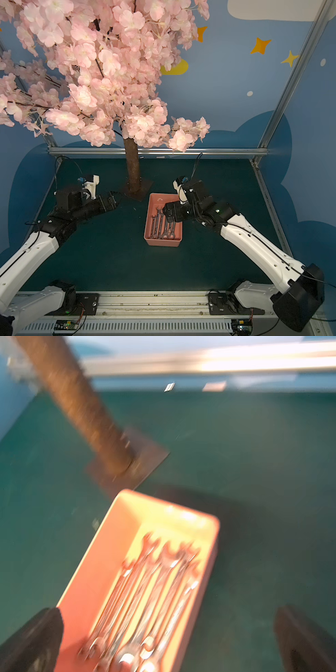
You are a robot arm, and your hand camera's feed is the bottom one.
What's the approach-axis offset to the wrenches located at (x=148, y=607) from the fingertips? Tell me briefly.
0.177 m in the pointing direction.

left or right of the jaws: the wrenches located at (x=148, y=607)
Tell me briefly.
left

